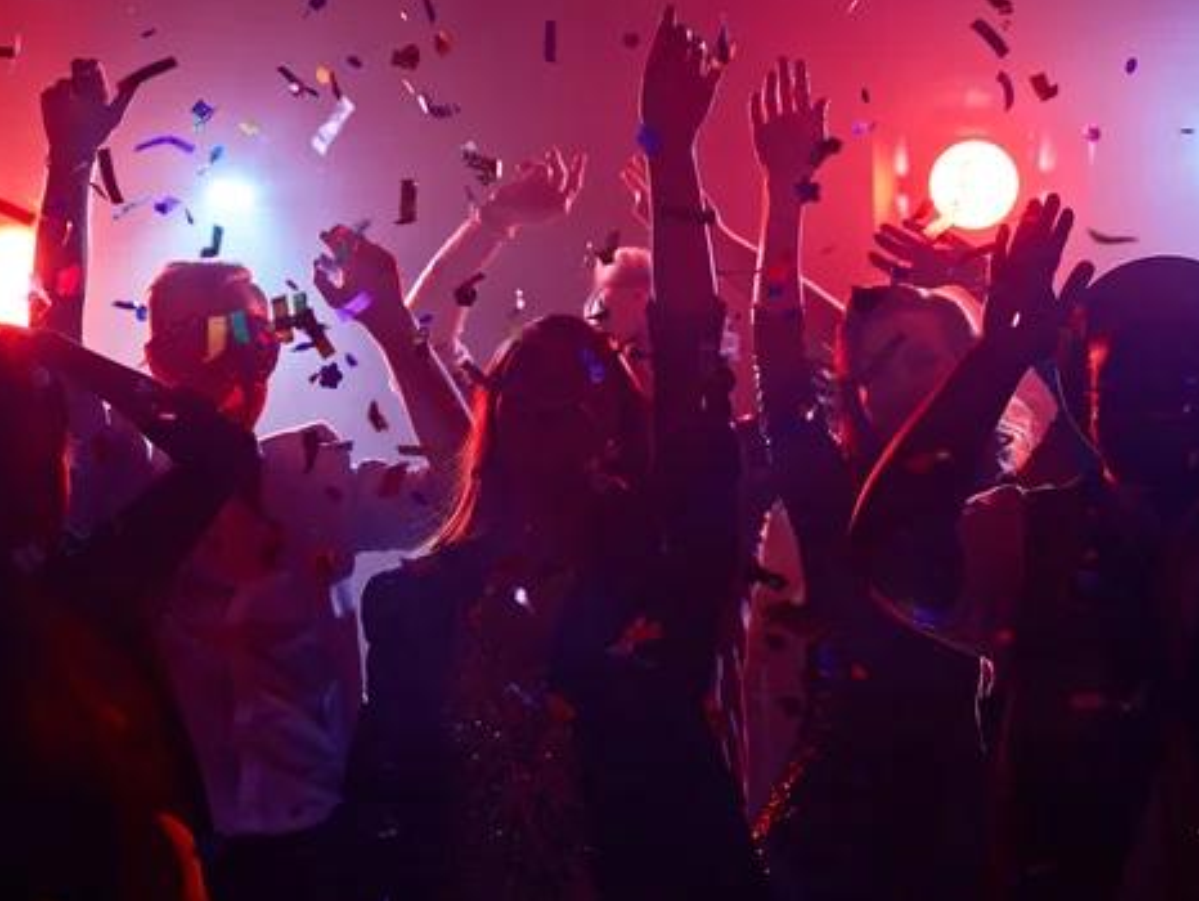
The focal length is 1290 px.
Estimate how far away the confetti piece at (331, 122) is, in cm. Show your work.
Edges: (350, 99), (314, 151)
True span ≈ 30.7 cm
Apparent span = √((350 − 314)² + (151 − 99)²) = 63 px
Depth = focal length × true span ÷ apparent span = 1290 × 30.7 ÷ 63 = 628.6 cm
